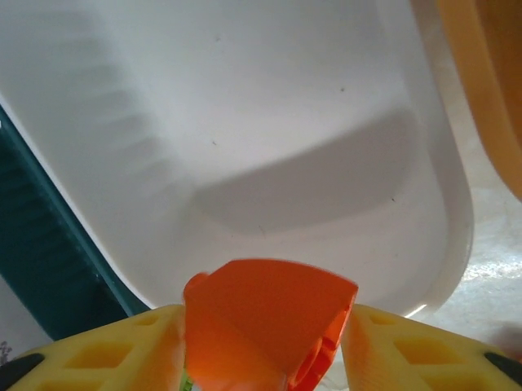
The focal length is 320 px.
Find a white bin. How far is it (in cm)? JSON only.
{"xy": [245, 122], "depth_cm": 16.6}
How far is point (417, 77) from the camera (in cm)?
12.1
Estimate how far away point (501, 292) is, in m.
0.146
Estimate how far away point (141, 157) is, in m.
0.188
